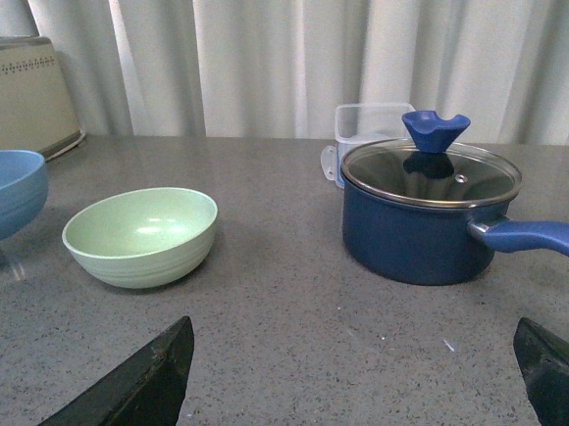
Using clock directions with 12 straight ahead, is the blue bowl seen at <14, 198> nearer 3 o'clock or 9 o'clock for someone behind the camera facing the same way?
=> 9 o'clock
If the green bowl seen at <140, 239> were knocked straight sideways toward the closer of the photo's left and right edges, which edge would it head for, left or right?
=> left
